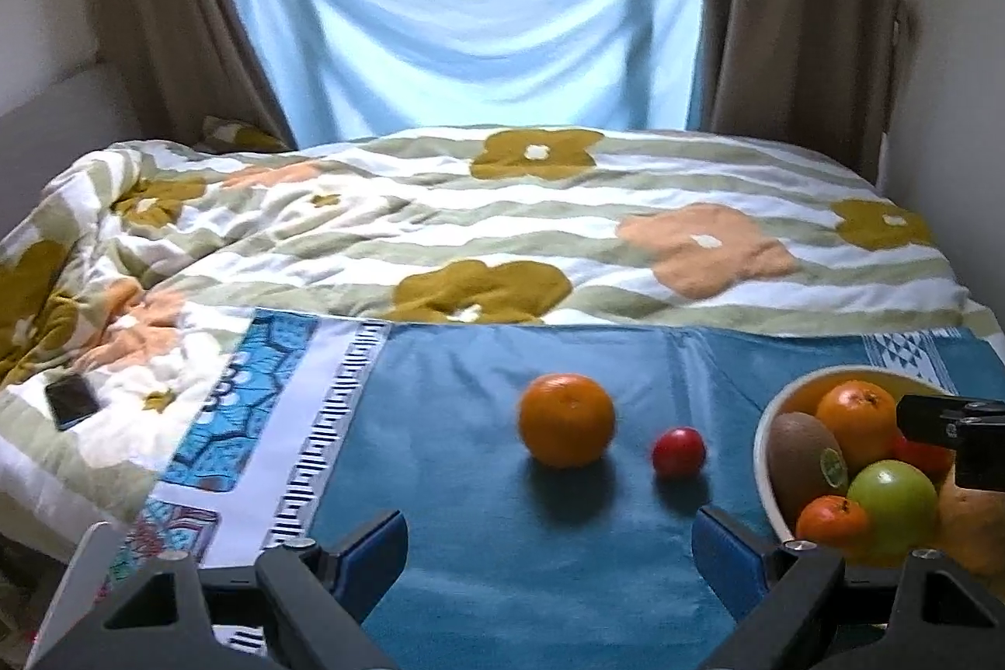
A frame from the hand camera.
Query: Should the photographer's focus distance for the dark phone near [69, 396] be set farther or nearer compared with that for the orange near [565, 421]?
Result: Farther.
Query: If the dark phone slid into the orange near [565, 421], which way would the orange near [565, 421] get knocked from the camera's view, right or left?
Result: Right.
Query: Compared with the spot now at the image centre, does the dark phone slip out of the picture earlier or later when the camera turns right?
Result: Earlier.
Query: For the dark phone and the orange near [565, 421] to be equally far from the camera by moving only the orange near [565, 421], should the orange near [565, 421] go away from the camera or toward the camera?
Result: Away from the camera.
